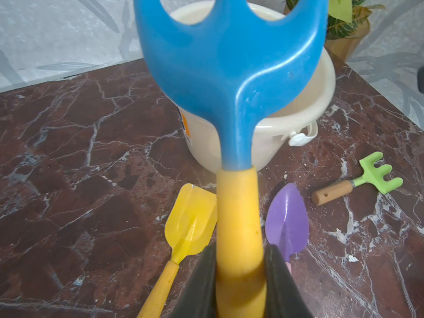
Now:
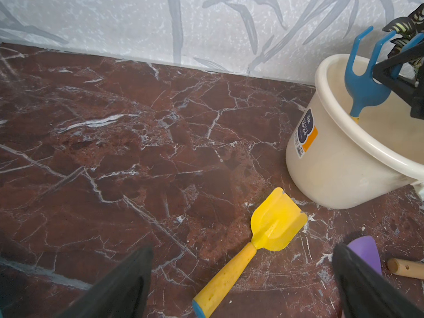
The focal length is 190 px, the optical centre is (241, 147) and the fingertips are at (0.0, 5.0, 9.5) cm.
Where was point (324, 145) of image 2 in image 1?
[198, 133]
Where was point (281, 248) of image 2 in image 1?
[206, 244]
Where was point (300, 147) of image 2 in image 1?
[186, 135]
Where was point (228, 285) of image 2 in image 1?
[155, 316]
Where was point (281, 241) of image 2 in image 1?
[204, 237]
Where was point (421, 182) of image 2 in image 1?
[288, 134]
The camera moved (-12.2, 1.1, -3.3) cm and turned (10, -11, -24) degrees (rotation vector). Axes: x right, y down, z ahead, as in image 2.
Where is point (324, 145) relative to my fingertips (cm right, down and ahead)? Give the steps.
Match in image 1: (198, 133)
Lens distortion: small
With the camera's turn undone = (198, 133) rotated by (-10, 11, 24) degrees = (237, 157)
Shift in x = 237 - 324 = -87 px
Pixels from centre = 237 - 241 = -4 px
Depth = (focal length * move right - pixels from centre * move ahead) / shift = (190 * (-12.2) - (-4) * (-3.3)) / (-87) = (-2318 - 13.2) / (-87) = -2331.2 / (-87) = 26.8 cm
Right of the camera = (x - centre x) * depth / focal length = (324 - 241) * 26.8 / 190 = 11.7 cm
Down from the camera = (y - centre y) * depth / focal length = (145 - 147) * 26.8 / 190 = -0.3 cm
Offset = (right, down, depth) - fingertips = (11.7, -0.3, 26.8) - (0.0, 5.0, 9.5) = (11.7, -5.3, 17.3) cm
Between the fingers? no
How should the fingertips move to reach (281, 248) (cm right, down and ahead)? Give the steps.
Match in image 1: (206, 244)
Lens distortion: small
With the camera's turn undone = (206, 244) rotated by (-10, 11, 24) degrees = (195, 267)
Shift in x = 195 - 281 = -86 px
Pixels from centre = 195 - 241 = -46 px
Depth = (focal length * move right - pixels from centre * move ahead) / shift = (190 * (-12.2) - (-46) * (-3.3)) / (-86) = (-2318 - 151.8) / (-86) = -2469.8 / (-86) = 28.7 cm
Right of the camera ≈ 6.0 cm
Down from the camera ≈ 14.3 cm
Offset = (right, down, depth) - fingertips = (6.0, 14.3, 28.7) - (0.0, 5.0, 9.5) = (6.0, 9.3, 19.2) cm
Between the fingers? no
